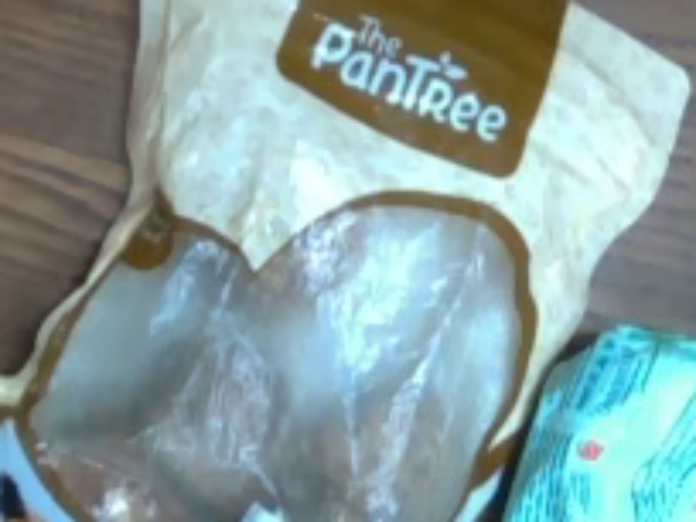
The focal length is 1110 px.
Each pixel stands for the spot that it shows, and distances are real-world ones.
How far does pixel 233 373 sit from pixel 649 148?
13.5cm

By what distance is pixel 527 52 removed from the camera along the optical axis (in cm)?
30.9

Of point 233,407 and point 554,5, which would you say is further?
point 554,5

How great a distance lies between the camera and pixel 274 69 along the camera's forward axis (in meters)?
0.29

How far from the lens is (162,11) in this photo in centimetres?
29.6

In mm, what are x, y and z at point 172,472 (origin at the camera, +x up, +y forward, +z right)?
(-52, 266, -43)

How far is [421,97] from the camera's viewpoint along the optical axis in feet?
0.96

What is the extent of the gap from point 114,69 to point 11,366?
0.09 meters

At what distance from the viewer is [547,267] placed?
30.2 centimetres

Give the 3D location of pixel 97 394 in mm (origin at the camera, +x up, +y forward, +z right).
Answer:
(-33, 272, -63)

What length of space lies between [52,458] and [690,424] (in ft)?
0.54

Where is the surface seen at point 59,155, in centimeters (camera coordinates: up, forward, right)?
(2.9, 30.7, -8.0)

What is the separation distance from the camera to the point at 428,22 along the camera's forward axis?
30.3 cm

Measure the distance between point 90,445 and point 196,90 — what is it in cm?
9.3

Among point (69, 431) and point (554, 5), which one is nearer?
point (69, 431)

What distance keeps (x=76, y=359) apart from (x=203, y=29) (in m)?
0.09

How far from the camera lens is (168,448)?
0.27 meters

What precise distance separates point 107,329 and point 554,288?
0.12 metres

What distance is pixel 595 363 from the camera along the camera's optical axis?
29.5cm

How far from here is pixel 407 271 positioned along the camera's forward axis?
286mm
